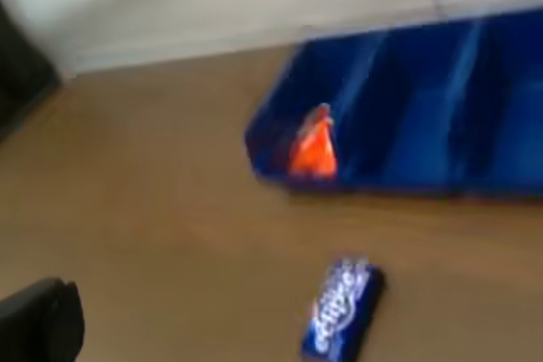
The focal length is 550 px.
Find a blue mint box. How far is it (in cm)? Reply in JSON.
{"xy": [344, 308], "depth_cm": 38.3}
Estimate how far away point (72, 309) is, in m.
0.10
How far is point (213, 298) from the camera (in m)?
0.48
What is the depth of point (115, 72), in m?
0.99
